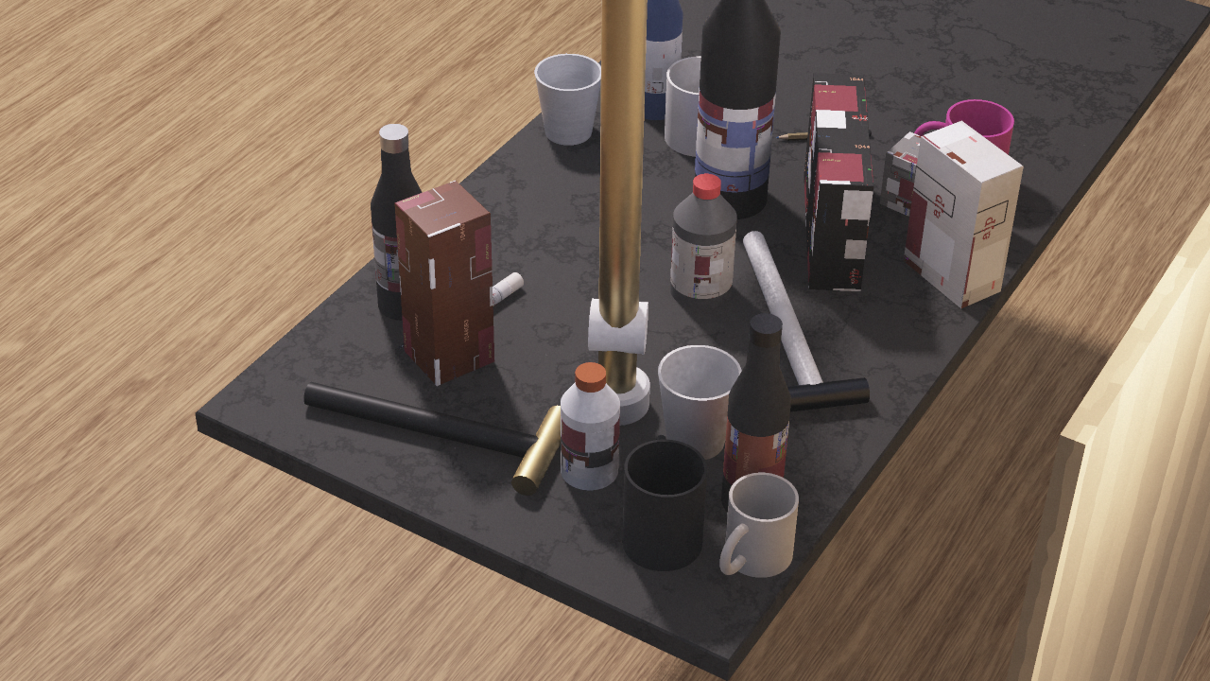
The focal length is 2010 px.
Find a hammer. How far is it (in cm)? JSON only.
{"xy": [452, 429], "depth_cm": 205.9}
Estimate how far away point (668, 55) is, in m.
2.472
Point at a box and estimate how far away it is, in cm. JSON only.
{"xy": [445, 281], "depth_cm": 206.0}
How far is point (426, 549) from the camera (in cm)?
288.9
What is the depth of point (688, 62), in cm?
247.6
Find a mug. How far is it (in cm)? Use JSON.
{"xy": [664, 518], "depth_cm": 189.5}
